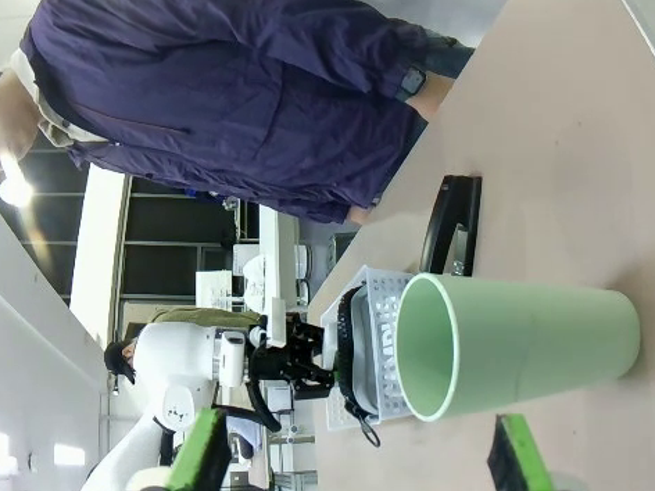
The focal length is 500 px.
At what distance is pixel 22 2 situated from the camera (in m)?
3.20

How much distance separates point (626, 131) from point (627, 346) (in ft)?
0.51

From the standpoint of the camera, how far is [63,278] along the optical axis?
489.7 cm

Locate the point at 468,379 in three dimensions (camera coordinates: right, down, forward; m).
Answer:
(0.074, 0.069, 0.247)

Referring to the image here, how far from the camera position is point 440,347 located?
33.4 cm

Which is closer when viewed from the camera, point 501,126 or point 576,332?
point 576,332

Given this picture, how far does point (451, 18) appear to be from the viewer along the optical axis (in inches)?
83.76

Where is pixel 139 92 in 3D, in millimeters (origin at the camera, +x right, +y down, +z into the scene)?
(-278, -229, 685)

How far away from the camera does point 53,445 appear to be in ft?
10.77

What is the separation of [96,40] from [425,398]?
2.185 ft

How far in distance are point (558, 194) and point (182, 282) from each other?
5238mm

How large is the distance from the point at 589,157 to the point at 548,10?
15.2cm

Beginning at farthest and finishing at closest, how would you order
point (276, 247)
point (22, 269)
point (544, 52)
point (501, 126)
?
point (22, 269)
point (276, 247)
point (501, 126)
point (544, 52)

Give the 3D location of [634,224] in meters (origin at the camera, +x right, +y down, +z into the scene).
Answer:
(0.217, -0.017, 0.308)

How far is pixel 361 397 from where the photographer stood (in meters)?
0.63

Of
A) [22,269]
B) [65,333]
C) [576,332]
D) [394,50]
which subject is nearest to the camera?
[576,332]

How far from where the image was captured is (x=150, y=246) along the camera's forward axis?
525.5cm

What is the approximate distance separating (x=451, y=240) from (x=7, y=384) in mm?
3215

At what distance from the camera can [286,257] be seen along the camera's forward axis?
2019 millimetres

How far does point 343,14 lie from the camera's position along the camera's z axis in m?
0.65

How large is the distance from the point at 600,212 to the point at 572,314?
11.4cm

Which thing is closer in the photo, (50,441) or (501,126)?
(501,126)

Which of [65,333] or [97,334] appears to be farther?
[97,334]
